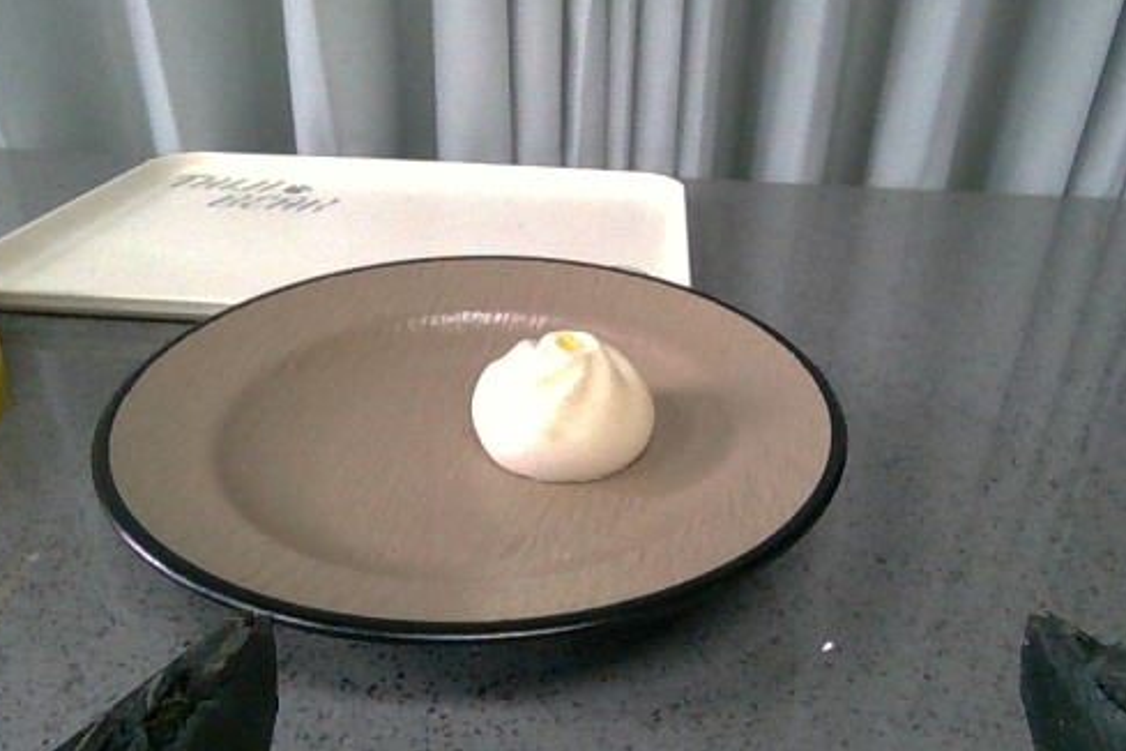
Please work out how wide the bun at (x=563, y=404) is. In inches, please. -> Roughly 2.1 inches.
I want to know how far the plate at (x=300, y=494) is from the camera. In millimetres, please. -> The depth is 280 millimetres.
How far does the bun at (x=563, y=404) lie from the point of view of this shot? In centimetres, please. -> The bun at (x=563, y=404) sits about 27.4 centimetres away.
